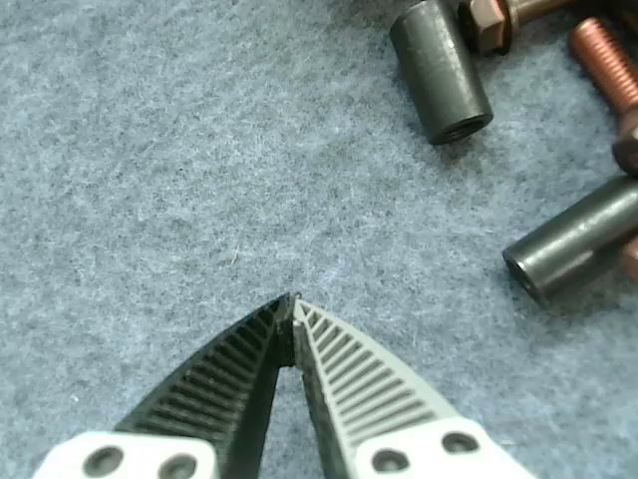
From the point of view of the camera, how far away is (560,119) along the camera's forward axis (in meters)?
0.123

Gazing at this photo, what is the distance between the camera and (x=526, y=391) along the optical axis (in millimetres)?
122

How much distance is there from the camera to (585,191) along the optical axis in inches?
4.76

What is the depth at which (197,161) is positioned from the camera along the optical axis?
149mm

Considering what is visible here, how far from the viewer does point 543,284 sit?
4.25 inches

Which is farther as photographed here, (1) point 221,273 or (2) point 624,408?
(1) point 221,273

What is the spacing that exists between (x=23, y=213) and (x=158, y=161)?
0.058m

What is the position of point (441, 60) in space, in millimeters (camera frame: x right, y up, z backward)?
(32, 47, -117)

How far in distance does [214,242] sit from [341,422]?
82mm

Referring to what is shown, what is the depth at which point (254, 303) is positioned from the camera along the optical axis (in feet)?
0.465

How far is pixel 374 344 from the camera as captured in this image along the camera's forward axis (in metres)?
0.102

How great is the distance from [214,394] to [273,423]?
5.7 centimetres

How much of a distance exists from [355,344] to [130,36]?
132 millimetres

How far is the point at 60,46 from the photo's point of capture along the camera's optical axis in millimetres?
165

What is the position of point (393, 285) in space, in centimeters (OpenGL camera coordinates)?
(2.2, -1.3, -13.2)

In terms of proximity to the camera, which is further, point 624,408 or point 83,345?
point 83,345

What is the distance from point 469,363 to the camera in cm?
12.6

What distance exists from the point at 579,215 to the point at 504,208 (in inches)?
0.81

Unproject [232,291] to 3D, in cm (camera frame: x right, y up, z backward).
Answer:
(-2.8, -1.7, -14.4)

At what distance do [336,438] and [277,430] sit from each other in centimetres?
6.7

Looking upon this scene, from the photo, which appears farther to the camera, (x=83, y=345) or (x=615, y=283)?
(x=83, y=345)
